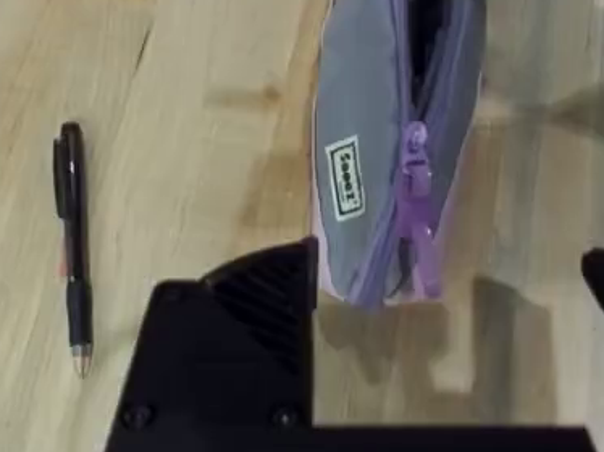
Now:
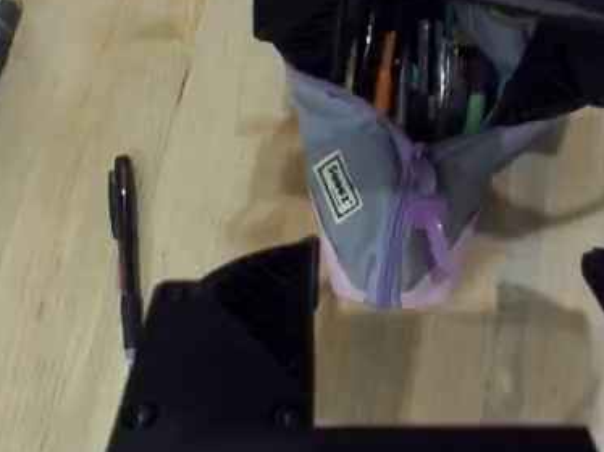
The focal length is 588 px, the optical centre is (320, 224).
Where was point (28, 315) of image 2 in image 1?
out of view
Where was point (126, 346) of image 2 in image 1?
[73, 341]
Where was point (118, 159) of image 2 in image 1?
[65, 126]
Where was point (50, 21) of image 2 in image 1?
out of view
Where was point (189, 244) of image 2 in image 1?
[148, 227]
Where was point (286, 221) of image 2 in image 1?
[260, 208]
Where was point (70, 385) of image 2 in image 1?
[2, 386]
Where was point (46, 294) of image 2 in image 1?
out of view
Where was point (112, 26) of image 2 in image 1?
out of view
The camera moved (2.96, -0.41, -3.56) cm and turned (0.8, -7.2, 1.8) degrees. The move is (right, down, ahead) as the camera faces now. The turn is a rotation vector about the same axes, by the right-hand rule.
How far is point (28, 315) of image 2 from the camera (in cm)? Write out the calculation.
In image 1: out of view, so can't triangulate
Estimated depth ≈ 38.2 cm
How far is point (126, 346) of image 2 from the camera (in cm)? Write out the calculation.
In image 1: (73, 341)
Lens distortion: small
With the camera's turn undone = (73, 341) rotated by (-0.8, 7.2, -1.8) degrees = (159, 351)
Disparity in x = 159 - 126 = 33 px
Pixels from centre = 159 - 320 = -161 px
Depth = (focal length * move right - pixels from centre * move ahead) / disparity = (588 * 2.96 - (-161) * (-3.56)) / 33 = (1740.48 - 573.16) / 33 = 1167.32 / 33 = 35.4 cm
